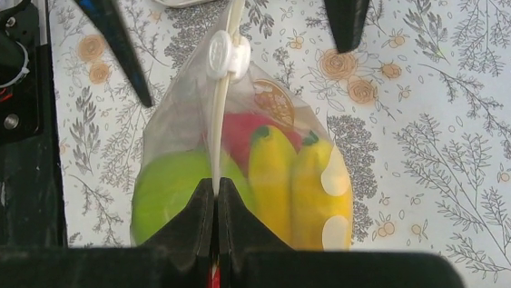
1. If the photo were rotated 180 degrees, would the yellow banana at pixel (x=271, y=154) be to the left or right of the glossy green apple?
left
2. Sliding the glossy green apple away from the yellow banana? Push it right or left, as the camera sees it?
left
